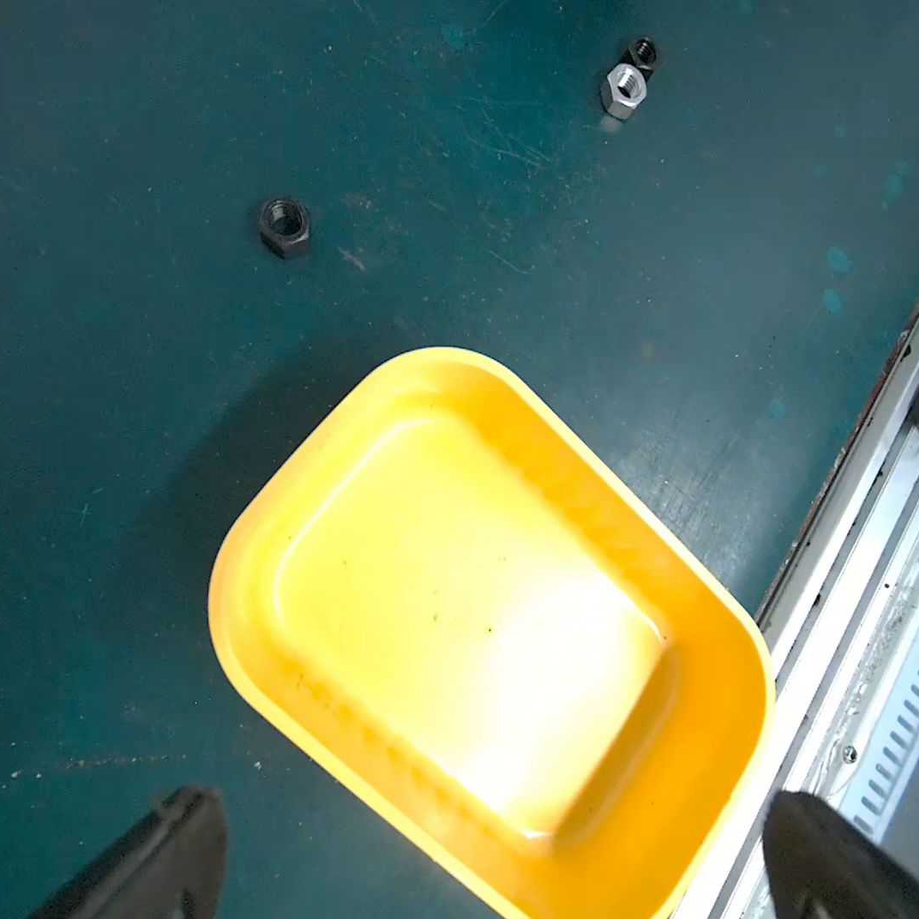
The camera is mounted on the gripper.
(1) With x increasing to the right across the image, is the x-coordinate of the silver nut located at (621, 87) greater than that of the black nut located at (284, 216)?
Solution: yes
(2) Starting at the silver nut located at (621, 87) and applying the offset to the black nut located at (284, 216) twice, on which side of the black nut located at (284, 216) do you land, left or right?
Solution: left
